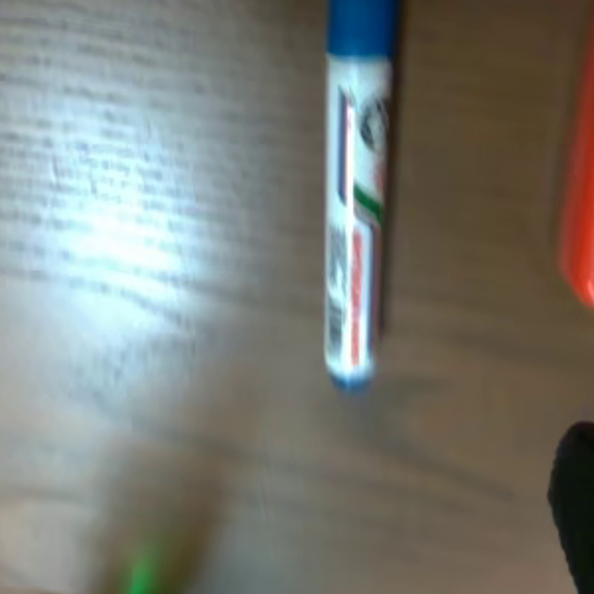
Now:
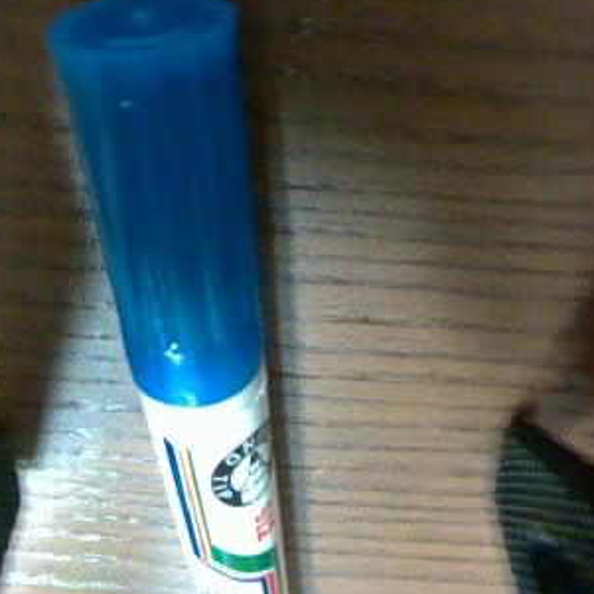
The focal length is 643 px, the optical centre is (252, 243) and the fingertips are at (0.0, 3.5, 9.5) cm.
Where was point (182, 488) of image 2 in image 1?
[343, 129]
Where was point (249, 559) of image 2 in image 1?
[367, 202]
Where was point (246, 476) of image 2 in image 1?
[377, 129]
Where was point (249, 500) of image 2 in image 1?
[377, 150]
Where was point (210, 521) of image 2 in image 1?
[354, 157]
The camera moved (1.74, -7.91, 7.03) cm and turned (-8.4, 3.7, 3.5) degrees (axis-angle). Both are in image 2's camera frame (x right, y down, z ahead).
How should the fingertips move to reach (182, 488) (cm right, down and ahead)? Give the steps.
Match in image 1: (343, 129)
Lens distortion: small
With the camera's turn undone = (343, 129) rotated by (8.4, -3.7, -3.5) degrees = (293, 25)
Disparity in y = 25 − 488 = -463 px
Pixels from centre = 25 − 243 = -218 px
Depth = (focal length × move down − pixels from centre × move ahead) / disparity = (643 × (-7.91) − (-218) × 7.03) / (-463) = (-5086.13 − (-1532.54)) / (-463) = -3553.59 / (-463) = 7.7 cm
Right of the camera = (x − centre x) × depth / focal length = (182 − 252) × 7.7 / 643 = -0.8 cm
Down from the camera = (y − centre y) × depth / focal length = (488 − 243) × 7.7 / 643 = 2.9 cm
From the fingertips = (right, down, depth) − fingertips = (-0.8, 2.9, 7.7) − (0.0, 3.5, 9.5) = (-0.8, -0.6, -1.8) cm
Between the fingers? maybe
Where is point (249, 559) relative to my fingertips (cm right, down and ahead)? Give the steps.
Match in image 1: (367, 202)
Lens distortion: small
With the camera's turn undone = (367, 202) rotated by (8.4, -3.7, -3.5) degrees = (321, 101)
Disparity in y = 101 − 559 = -458 px
Pixels from centre = 101 − 243 = -142 px
Depth = (focal length × move down − pixels from centre × move ahead) / disparity = (643 × (-7.91) − (-142) × 7.03) / (-458) = (-5086.13 − (-998.26)) / (-458) = -4087.87 / (-458) = 8.9 cm
Right of the camera = (x − centre x) × depth / focal length = (249 − 252) × 8.9 / 643 = 0.0 cm
Down from the camera = (y − centre y) × depth / focal length = (559 − 243) × 8.9 / 643 = 4.4 cm
From the fingertips = (right, down, depth) − fingertips = (0.0, 4.4, 8.9) − (0.0, 3.5, 9.5) = (0.0, 0.9, -0.6) cm
Between the fingers? yes
